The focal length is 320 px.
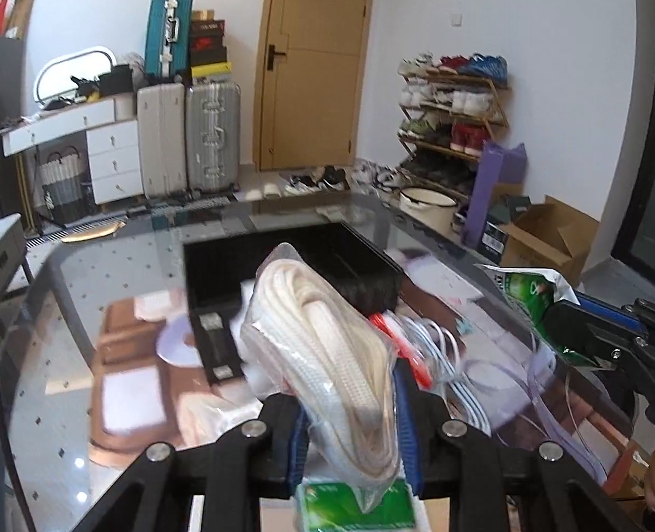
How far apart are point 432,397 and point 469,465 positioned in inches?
1.29

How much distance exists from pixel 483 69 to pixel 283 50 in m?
1.577

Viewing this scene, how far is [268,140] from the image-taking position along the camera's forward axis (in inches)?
97.26

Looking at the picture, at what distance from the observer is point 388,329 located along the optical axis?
0.218 meters

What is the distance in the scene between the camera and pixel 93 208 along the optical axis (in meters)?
1.692

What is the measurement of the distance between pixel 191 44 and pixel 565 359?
7.511 feet

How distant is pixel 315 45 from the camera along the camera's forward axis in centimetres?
218.9

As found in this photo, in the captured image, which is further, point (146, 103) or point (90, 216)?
point (90, 216)

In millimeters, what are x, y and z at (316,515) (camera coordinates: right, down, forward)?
(-10, 141, 143)

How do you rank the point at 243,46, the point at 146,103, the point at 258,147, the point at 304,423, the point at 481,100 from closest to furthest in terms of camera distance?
the point at 304,423 < the point at 481,100 < the point at 146,103 < the point at 243,46 < the point at 258,147

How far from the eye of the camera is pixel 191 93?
162.2 centimetres

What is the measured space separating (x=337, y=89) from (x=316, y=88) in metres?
0.199

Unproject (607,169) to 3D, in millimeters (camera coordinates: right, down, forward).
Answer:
(1261, -474, 1010)

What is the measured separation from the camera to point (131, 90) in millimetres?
1508

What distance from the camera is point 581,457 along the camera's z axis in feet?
0.549

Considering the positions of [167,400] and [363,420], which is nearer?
[363,420]

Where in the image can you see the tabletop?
[58,355]

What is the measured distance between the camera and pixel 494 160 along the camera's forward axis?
134.0cm

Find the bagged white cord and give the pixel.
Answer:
(325,349)
